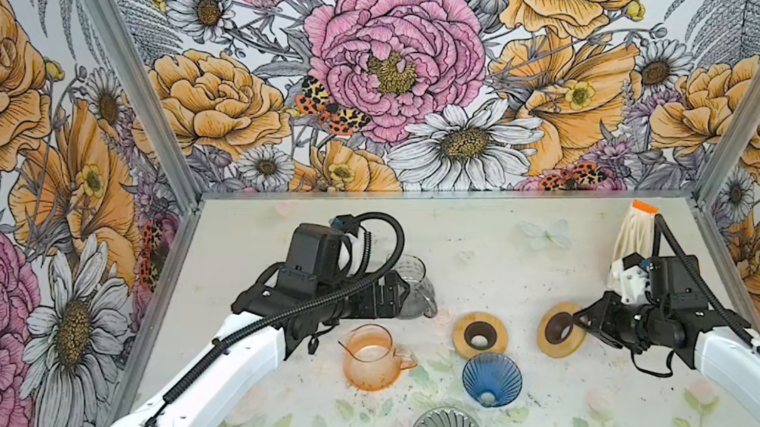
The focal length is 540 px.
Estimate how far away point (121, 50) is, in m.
0.96
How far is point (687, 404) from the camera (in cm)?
92.2
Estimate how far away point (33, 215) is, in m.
0.78
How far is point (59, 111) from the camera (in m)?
0.83
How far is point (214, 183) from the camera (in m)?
1.26
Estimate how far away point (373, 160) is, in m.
1.21
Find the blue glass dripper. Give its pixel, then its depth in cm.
(486, 376), 90.9 cm
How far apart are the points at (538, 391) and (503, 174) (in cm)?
52.0
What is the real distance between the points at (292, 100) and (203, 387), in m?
0.73
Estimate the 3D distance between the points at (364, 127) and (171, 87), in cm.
38.4
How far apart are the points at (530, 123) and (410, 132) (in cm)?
25.2
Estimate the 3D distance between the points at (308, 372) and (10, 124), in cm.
57.4
